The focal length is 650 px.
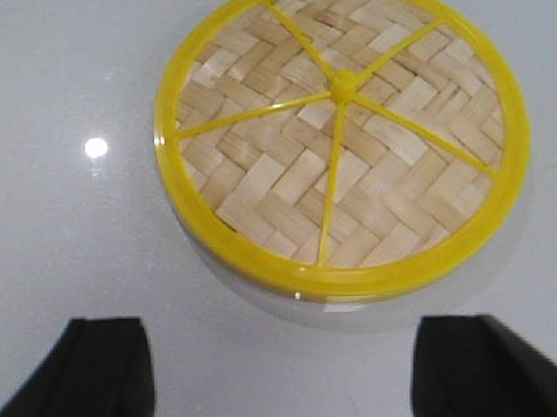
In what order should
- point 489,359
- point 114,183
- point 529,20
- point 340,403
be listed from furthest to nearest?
point 529,20
point 114,183
point 340,403
point 489,359

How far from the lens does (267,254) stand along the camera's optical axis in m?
0.35

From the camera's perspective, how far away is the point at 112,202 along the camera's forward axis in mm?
379

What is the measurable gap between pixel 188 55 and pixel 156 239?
11.7 cm

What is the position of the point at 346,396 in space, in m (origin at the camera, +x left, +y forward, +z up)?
(-0.035, 0.339, -0.096)

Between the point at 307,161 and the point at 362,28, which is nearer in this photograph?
the point at 307,161

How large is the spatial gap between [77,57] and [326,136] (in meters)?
0.18

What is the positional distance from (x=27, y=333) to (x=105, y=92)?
0.511 feet

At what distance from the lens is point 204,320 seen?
13.87 inches

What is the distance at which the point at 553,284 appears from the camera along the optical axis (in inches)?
14.48

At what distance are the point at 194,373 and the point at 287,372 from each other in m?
0.05

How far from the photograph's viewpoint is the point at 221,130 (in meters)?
0.37

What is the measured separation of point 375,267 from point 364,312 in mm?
28

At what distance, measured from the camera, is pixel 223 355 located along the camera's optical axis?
1.132 feet

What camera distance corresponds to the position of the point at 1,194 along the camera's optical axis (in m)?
0.38

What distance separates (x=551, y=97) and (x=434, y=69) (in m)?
0.09

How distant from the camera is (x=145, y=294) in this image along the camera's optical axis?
14.06 inches

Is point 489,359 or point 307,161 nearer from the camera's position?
point 489,359

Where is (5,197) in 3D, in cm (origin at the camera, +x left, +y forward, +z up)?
(15.8, 37.8, 0.7)

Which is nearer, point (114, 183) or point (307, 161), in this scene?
point (307, 161)

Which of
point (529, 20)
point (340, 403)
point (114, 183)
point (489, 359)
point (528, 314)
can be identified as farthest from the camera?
point (529, 20)

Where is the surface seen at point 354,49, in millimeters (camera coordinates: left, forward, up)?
(-45, 386, 94)

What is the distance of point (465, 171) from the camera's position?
0.36 metres
